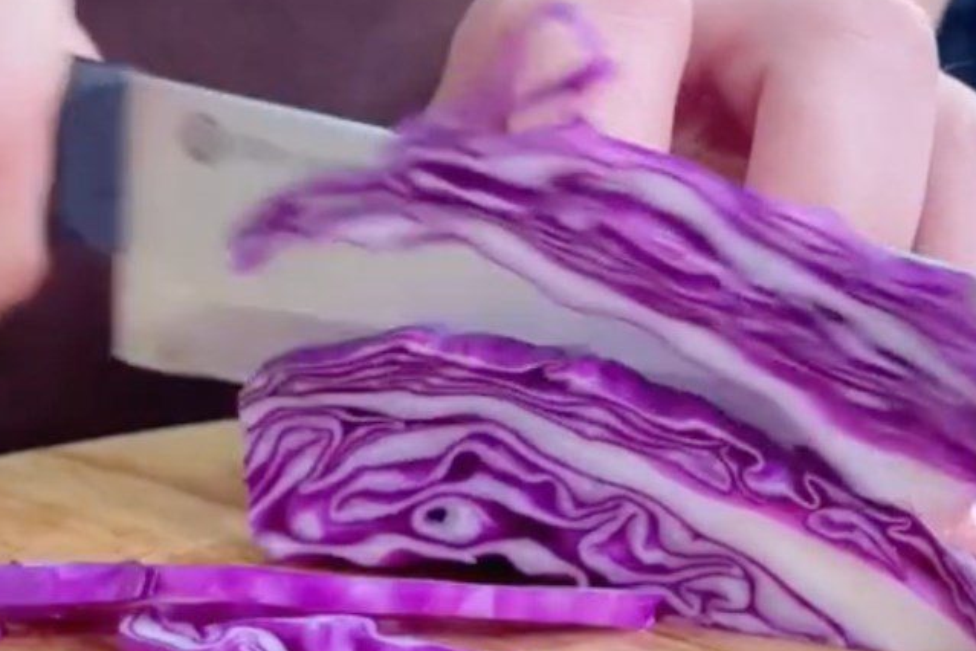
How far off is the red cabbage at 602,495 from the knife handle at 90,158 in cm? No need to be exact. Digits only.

9

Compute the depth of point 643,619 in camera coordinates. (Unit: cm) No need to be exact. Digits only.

40

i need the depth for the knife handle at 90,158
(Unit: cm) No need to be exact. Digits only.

41

